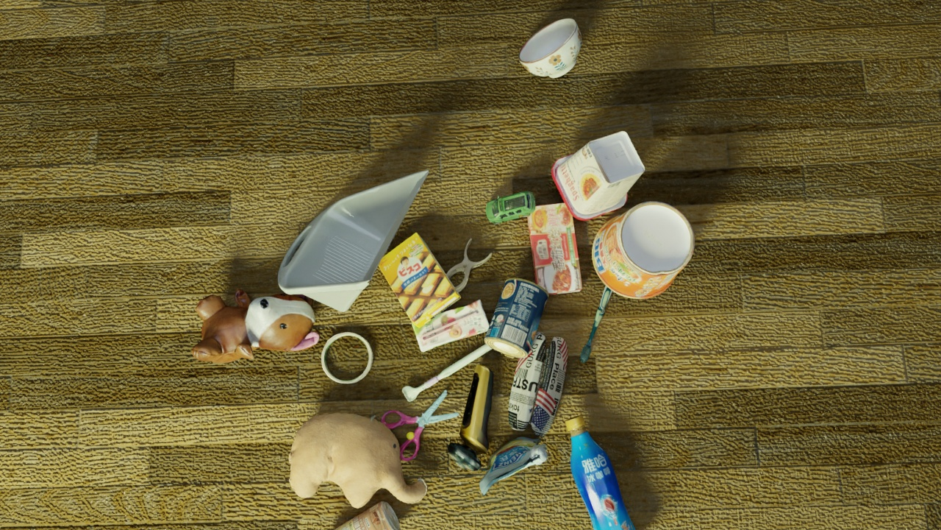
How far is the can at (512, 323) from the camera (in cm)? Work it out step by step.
Edges: (530, 281), (503, 354)
Real size ~ 12.6 cm
Size in pixels = sqrt((530 - 503)**2 + (354 - 281)**2) = 78 px
Focal length ~ 670 px
Depth = focal length * real size / size in pixels = 670 * 12.6 / 78 = 108.2 cm
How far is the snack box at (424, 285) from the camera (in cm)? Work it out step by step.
Edges: (394, 247), (439, 312)
Real size ~ 13.0 cm
Size in pixels = sqrt((439 - 394)**2 + (312 - 247)**2) = 79 px
Depth = focal length * real size / size in pixels = 670 * 13.0 / 79 = 110.3 cm
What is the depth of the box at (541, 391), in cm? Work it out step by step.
Edges: (559, 336), (537, 435)
Real size ~ 16.4 cm
Size in pixels = sqrt((559 - 537)**2 + (435 - 336)**2) = 101 px
Depth = focal length * real size / size in pixels = 670 * 16.4 / 101 = 108.8 cm
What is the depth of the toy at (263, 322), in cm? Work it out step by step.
Edges: (191, 353), (319, 336)
Real size ~ 21.1 cm
Size in pixels = sqrt((319 - 191)**2 + (353 - 336)**2) = 129 px
Depth = focal length * real size / size in pixels = 670 * 21.1 / 129 = 109.6 cm
